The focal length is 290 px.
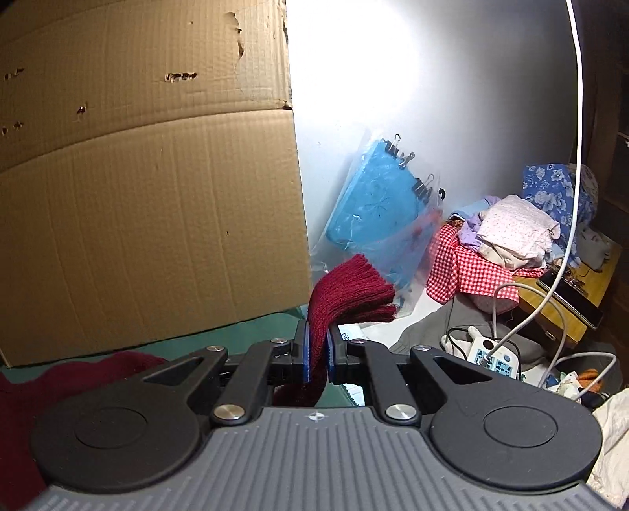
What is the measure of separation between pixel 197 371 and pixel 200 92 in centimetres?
29.7

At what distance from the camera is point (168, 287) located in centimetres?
30.4

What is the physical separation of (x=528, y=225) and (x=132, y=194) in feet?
2.243

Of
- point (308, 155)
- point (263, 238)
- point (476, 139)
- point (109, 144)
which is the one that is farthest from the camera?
point (476, 139)

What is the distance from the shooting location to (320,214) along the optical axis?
49.4cm

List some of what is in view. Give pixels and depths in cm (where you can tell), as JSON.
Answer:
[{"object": "power strip", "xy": [491, 358]}, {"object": "cardboard wall", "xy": [138, 196], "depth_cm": 26.4}, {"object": "blue plastic bag", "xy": [377, 208], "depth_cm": 48.8}, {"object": "sweater", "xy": [59, 389]}]

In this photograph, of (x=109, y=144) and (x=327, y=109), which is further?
(x=327, y=109)

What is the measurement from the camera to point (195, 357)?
82 mm

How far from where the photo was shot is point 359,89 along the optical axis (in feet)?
1.424

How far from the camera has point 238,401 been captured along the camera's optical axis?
61 millimetres

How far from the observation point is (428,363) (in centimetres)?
7.8

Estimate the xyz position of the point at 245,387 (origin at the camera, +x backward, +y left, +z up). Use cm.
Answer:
(-6.8, 1.8, -3.1)

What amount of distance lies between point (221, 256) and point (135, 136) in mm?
168

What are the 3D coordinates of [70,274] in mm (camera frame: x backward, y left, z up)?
(-246, 279, -12)

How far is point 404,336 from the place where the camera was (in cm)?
46.9

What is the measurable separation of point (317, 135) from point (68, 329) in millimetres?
454

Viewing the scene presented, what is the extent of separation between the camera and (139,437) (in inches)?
1.73

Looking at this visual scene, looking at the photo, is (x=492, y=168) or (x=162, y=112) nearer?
(x=162, y=112)
